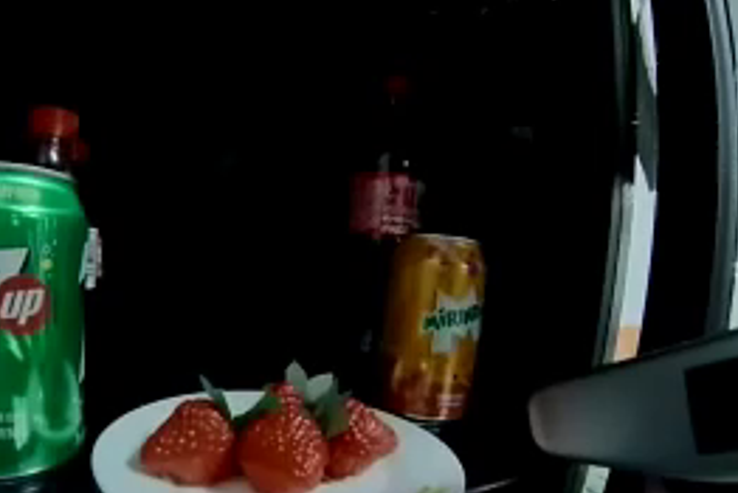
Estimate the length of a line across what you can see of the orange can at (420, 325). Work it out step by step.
Actual size ≈ 5.3 cm
Endpoints: (387, 322), (477, 332)
Apparent size = √((477 - 387)² + (332 - 322)²) = 91 px
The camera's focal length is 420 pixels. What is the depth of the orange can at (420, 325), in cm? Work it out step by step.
Depth = focal length · actual size / apparent size = 420 · 5.3 / 91 = 24.5 cm
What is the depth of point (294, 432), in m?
0.139
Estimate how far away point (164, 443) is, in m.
0.140
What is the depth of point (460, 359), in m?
0.239
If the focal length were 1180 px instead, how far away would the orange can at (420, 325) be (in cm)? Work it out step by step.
Depth = focal length · actual size / apparent size = 1180 · 5.3 / 91 = 68.7 cm
